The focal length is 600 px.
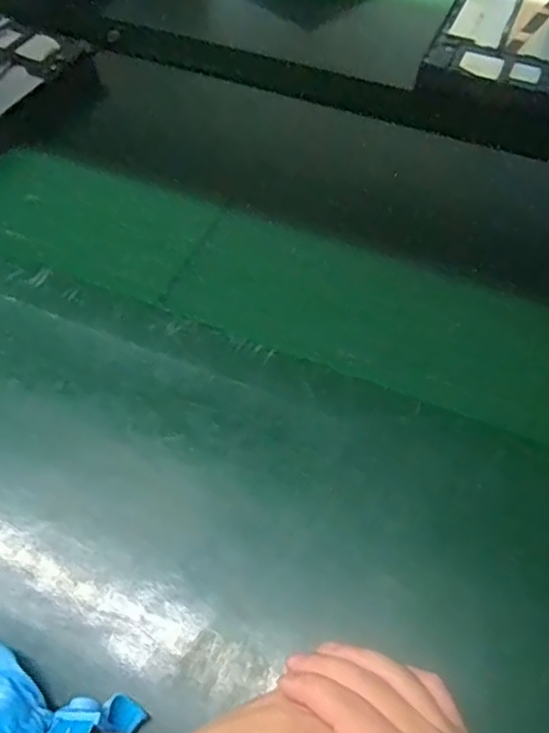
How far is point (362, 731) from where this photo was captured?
269 millimetres

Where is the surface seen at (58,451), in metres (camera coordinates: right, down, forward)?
(-0.145, 0.057, 0.411)

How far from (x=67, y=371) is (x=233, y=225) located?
0.624 ft

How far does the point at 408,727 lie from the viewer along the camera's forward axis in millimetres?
273

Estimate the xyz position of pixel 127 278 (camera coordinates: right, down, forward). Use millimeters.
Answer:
(-119, -72, 488)

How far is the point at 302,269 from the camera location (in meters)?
0.50

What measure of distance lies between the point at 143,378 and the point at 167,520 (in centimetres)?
10.7

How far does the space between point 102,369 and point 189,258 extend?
0.399ft

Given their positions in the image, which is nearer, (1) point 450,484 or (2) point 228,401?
(1) point 450,484

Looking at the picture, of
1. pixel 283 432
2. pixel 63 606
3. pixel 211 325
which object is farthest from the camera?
pixel 211 325

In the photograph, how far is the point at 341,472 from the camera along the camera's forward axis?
0.39 metres

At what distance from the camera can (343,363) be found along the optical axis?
43.9 centimetres

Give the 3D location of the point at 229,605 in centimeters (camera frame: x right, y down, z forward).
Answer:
(-2.6, 13.9, 35.3)

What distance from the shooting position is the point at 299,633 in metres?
0.34

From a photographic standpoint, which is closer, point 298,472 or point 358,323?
point 298,472

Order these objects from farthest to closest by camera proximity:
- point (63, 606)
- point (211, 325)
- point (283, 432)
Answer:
point (211, 325), point (283, 432), point (63, 606)

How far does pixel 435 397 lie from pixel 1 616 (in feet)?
1.00

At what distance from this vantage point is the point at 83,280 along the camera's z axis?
488 millimetres

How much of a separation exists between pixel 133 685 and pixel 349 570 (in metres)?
0.14

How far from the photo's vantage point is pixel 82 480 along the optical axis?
15.68 inches

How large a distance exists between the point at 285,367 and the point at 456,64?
0.39 meters

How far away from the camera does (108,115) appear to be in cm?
65.4

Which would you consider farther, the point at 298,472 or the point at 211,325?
the point at 211,325
